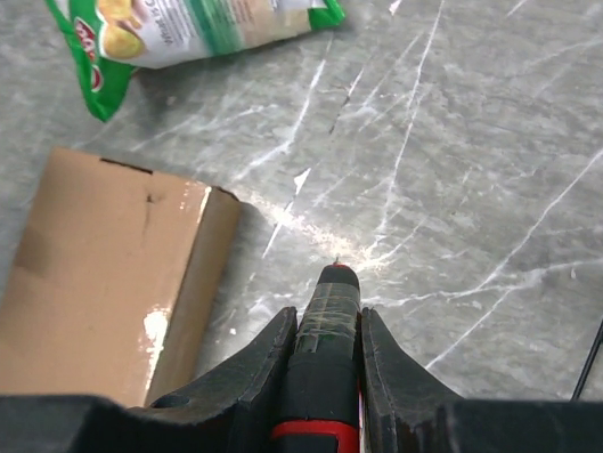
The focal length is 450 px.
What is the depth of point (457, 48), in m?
0.425
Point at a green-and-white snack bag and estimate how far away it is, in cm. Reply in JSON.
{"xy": [116, 33], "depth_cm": 38.7}
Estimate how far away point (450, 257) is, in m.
0.404
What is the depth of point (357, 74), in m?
0.442
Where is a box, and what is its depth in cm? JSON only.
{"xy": [122, 256], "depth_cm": 40.0}
